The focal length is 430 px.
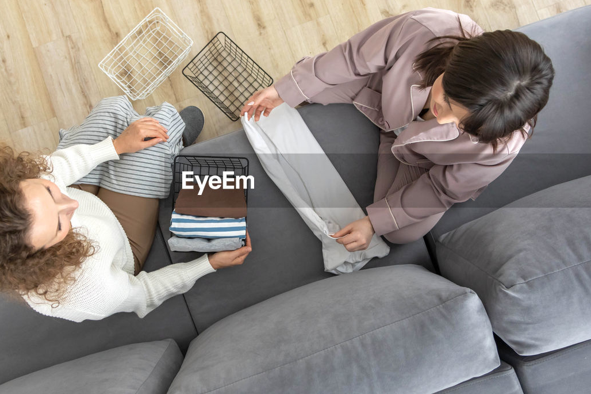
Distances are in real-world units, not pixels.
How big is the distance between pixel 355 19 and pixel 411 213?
952 mm

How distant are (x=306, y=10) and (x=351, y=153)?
0.76 meters

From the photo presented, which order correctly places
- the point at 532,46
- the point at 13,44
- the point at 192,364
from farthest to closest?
the point at 13,44 > the point at 192,364 > the point at 532,46

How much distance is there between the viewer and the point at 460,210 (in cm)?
139

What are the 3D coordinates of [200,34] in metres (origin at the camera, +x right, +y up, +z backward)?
(-0.39, 0.67, -1.75)

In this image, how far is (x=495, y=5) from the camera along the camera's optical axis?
1.81 meters

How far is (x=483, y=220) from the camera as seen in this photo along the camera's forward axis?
3.94 ft

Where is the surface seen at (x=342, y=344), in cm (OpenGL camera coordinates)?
(10, -32, -96)

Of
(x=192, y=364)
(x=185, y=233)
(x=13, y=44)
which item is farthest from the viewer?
(x=13, y=44)

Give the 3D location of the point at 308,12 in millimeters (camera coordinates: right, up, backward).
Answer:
(53, 767, -1784)

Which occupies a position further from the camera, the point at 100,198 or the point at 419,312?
the point at 100,198

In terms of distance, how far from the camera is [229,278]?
1336 millimetres

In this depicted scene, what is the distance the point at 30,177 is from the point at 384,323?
899mm

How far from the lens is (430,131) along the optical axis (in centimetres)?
116

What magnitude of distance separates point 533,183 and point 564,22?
513 mm

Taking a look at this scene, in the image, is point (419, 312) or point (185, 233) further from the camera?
point (185, 233)

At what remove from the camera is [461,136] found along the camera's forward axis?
45.1 inches

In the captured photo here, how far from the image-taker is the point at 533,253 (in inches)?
39.8

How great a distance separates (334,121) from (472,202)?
50 cm

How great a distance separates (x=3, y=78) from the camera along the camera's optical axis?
171cm

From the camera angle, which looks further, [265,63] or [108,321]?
[265,63]

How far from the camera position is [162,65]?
5.76 feet

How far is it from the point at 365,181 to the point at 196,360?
0.73 m
